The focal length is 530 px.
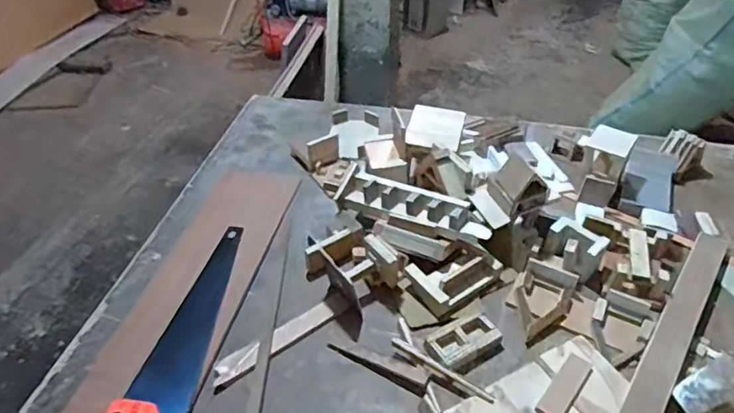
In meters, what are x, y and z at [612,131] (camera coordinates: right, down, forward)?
(0.534, -0.163, 1.127)

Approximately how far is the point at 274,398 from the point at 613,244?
2.219 feet

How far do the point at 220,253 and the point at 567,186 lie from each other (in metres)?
0.779

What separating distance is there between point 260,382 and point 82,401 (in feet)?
0.860

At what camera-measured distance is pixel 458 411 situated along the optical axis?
2.581 ft

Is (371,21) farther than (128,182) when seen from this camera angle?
No

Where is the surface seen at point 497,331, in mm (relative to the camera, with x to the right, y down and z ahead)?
(219, 208, 881)

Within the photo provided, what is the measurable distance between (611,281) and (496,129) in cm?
50.0

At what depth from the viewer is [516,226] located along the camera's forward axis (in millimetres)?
1041

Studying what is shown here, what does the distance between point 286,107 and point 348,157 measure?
37.0 cm

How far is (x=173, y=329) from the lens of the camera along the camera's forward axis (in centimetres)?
91.5

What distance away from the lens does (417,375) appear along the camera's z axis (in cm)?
82.7

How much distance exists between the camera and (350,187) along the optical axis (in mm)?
1068

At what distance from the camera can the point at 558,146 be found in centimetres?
133.0

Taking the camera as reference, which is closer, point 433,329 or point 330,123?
point 433,329

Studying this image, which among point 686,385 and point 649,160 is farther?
point 649,160

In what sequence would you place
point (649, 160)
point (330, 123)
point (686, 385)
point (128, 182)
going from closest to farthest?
1. point (686, 385)
2. point (649, 160)
3. point (330, 123)
4. point (128, 182)

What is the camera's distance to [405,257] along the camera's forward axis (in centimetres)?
97.1

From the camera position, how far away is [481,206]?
1031 millimetres

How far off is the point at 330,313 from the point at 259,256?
0.200m

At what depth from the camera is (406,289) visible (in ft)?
3.143

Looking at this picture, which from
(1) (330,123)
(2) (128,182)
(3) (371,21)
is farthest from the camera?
(2) (128,182)

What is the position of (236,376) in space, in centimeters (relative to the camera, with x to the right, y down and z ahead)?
(-20.3, 26.7, 84.9)
